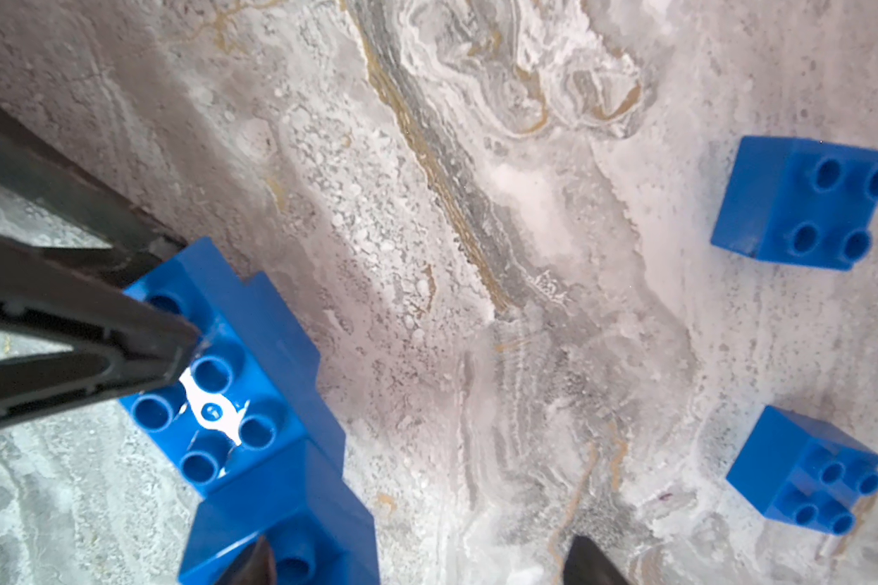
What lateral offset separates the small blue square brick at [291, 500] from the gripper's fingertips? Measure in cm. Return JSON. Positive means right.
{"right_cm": -2.5}
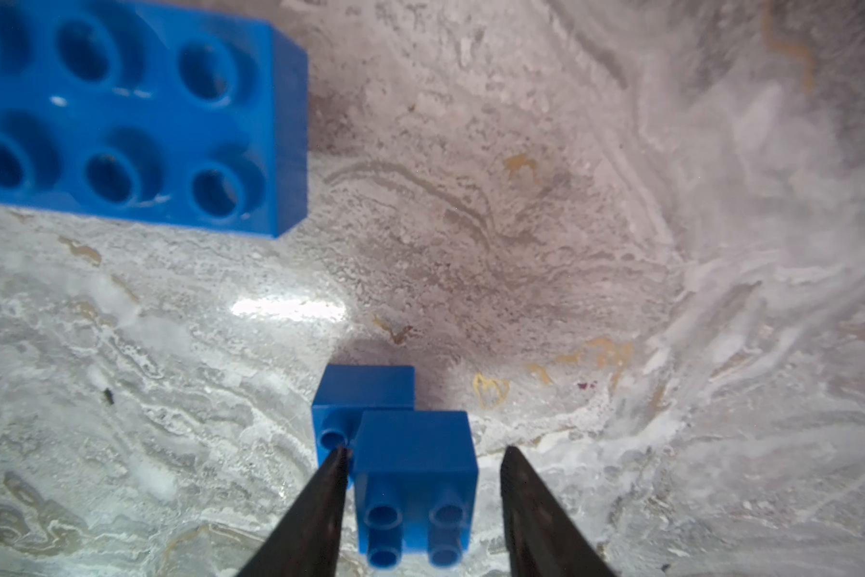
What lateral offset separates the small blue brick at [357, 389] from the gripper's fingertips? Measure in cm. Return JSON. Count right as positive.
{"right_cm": -2.1}
